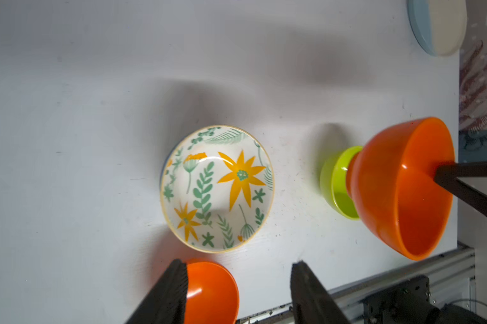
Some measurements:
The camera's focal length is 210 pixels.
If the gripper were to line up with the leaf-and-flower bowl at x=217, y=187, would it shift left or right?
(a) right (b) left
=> b
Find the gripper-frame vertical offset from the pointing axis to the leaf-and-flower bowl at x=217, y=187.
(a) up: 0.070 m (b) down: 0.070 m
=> b
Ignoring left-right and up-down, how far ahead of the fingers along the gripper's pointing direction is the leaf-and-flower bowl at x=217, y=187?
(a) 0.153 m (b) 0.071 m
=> a
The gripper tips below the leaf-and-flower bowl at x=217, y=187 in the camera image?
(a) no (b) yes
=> b
